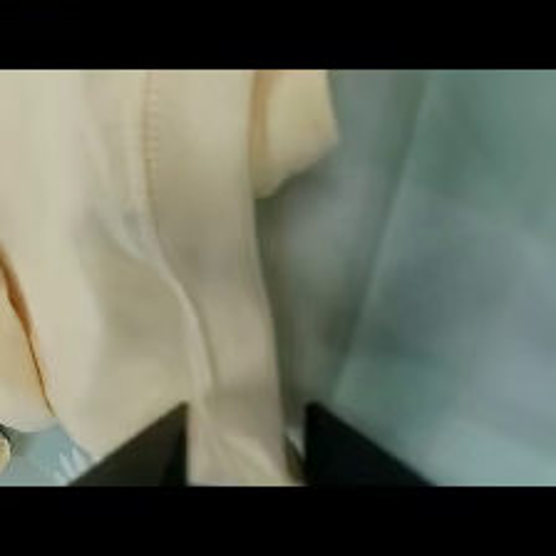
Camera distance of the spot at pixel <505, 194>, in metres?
0.125 metres.
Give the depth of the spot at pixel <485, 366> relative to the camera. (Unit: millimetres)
141 millimetres.
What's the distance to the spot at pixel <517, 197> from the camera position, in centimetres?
12.4 centimetres.
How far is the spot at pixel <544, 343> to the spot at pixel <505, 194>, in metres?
0.035 metres.
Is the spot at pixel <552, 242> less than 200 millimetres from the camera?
Yes.
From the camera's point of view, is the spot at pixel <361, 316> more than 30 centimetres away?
No.
